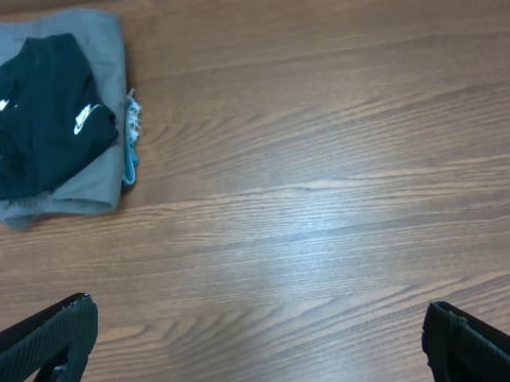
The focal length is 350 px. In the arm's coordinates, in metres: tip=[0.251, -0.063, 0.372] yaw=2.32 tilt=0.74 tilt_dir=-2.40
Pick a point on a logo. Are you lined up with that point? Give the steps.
Logo: at (81, 118)
Where the gripper would land if lowered straight down: (258, 295)
Error right in the image ≈ -0.219 m
Error up in the image ≈ 0.206 m
Image right, in the arm's axes = (cos(yaw), sin(yaw)) = (cos(2.32), sin(2.32)) = (-0.681, 0.732)
Image up, in the arm's axes = (-sin(yaw), cos(yaw)) = (-0.732, -0.681)
Move = error right × image right + error up × image up = -0.219 × (-0.681, 0.732) + 0.206 × (-0.732, -0.681) = (-0.002, -0.301) m
New position = tip + move = (0.251, -0.063) + (-0.002, -0.301) = (0.249, -0.364) m
Length of the move = √((-0.002)² + (-0.301)²) = 0.301 m
Lined up (within 0.02 m)? 0.301 ≥ 0.02, so no
